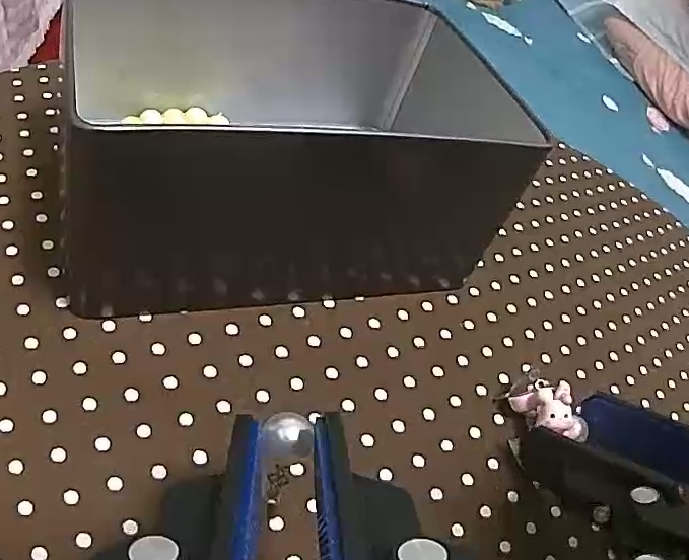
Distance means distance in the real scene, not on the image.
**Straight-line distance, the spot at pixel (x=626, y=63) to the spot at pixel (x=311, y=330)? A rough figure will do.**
151 cm

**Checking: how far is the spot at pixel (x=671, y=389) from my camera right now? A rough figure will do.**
24 cm

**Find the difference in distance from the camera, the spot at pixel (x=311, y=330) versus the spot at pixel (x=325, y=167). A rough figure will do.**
4 cm

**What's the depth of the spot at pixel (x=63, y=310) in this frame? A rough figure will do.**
17 cm

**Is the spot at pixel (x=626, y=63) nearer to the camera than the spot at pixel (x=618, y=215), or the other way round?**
the spot at pixel (x=618, y=215)

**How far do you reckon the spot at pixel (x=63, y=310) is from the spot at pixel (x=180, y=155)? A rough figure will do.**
7 cm

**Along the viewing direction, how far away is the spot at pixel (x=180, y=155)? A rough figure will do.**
14 cm

